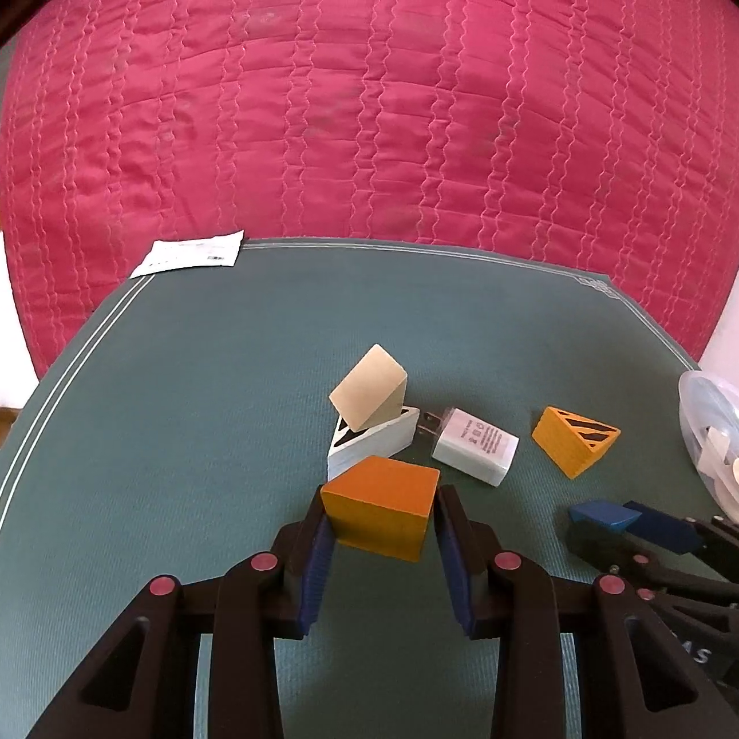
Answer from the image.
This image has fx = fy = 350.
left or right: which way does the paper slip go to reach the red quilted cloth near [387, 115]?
right

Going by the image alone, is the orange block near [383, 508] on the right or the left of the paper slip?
right

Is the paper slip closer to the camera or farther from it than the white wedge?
farther

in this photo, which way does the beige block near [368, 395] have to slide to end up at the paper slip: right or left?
left

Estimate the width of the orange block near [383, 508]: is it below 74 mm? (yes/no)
yes

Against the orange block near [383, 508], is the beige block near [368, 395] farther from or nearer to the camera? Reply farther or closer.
farther

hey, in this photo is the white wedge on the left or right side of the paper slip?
right

